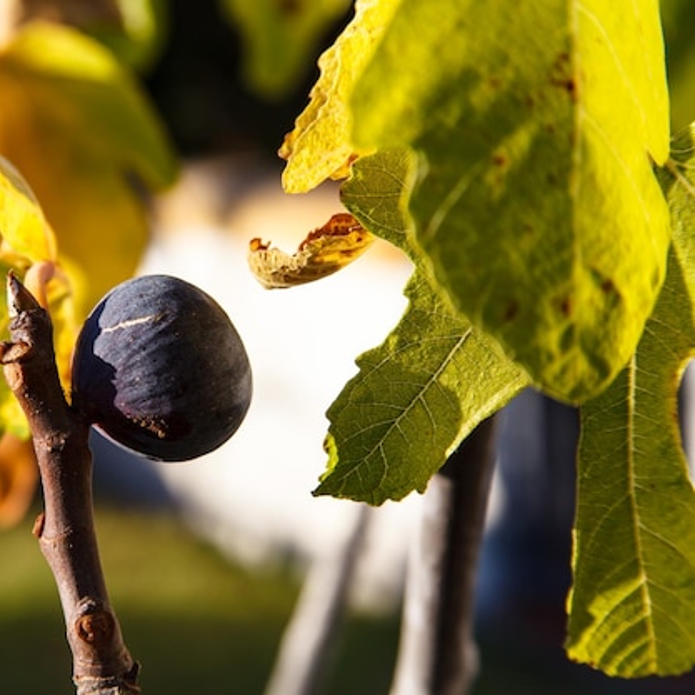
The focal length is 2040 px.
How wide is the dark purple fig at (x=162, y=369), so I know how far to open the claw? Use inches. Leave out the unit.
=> 1.6
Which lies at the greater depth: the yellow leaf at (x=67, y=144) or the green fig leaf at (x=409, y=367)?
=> yellow leaf
